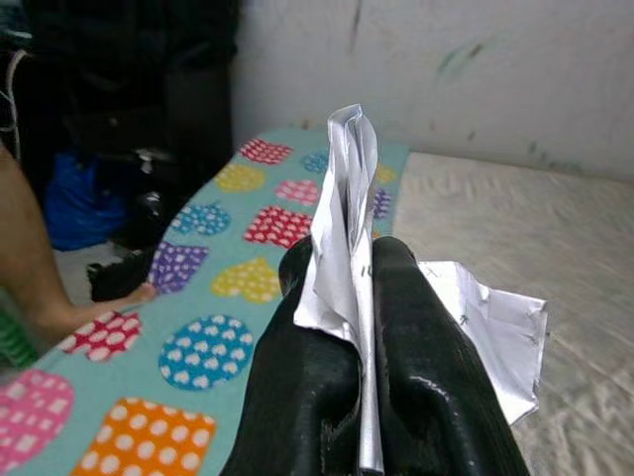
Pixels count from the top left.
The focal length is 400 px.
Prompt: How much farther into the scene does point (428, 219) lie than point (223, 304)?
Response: 0.256 metres

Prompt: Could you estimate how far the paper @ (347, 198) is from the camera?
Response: 0.087 metres

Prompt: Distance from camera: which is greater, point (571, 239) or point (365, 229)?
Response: point (571, 239)

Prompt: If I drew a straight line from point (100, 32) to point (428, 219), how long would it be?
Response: 0.857 metres

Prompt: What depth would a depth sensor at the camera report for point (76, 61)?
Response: 0.968 metres

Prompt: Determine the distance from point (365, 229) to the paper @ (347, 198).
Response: 0.008 metres

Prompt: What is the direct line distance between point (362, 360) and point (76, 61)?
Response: 1.159 metres

